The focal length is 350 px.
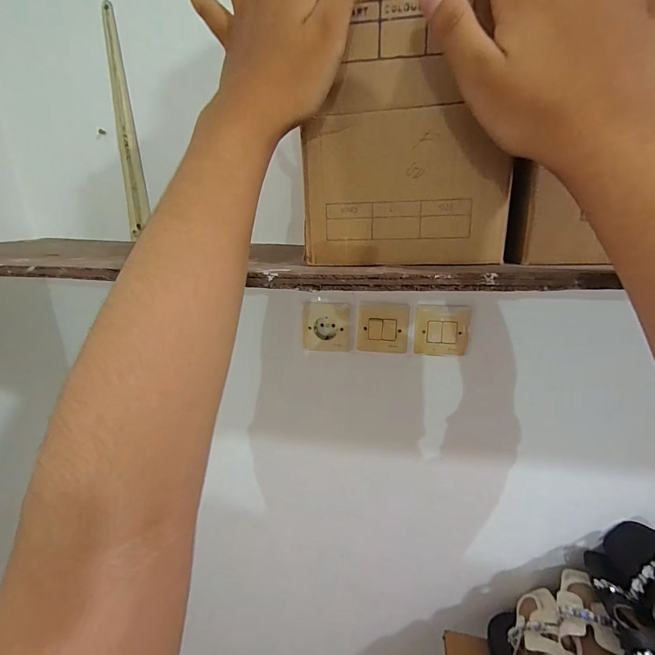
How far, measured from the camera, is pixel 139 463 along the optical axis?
14.6cm

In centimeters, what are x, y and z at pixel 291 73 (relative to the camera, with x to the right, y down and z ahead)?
(-1.9, -13.8, 19.1)

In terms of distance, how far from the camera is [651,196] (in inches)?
5.48

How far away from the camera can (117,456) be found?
5.55 inches

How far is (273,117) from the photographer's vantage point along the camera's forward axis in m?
0.191

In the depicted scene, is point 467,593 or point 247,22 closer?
point 247,22

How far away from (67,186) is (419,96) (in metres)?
0.764

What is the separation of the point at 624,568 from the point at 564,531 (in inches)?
3.78

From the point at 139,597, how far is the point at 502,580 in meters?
0.757

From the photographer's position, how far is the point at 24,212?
64.4 cm

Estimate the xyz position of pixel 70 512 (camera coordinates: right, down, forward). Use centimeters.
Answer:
(-9.9, 7.1, 13.5)

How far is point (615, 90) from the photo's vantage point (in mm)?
151

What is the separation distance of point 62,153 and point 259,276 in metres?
0.703

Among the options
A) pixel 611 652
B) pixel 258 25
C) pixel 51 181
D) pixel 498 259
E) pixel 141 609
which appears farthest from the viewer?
pixel 51 181

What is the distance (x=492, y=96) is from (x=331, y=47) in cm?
9.1

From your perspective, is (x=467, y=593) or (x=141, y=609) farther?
(x=467, y=593)

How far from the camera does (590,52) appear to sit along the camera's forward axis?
155 millimetres

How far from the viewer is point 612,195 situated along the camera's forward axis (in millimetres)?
149

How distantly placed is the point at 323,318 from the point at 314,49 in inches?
15.65

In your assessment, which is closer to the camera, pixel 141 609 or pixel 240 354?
pixel 141 609

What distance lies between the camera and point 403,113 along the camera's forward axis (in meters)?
0.222

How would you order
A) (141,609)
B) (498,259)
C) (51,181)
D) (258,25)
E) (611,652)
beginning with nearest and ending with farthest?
(141,609), (258,25), (498,259), (611,652), (51,181)

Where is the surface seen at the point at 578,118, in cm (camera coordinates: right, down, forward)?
(11.1, -9.2, 15.5)
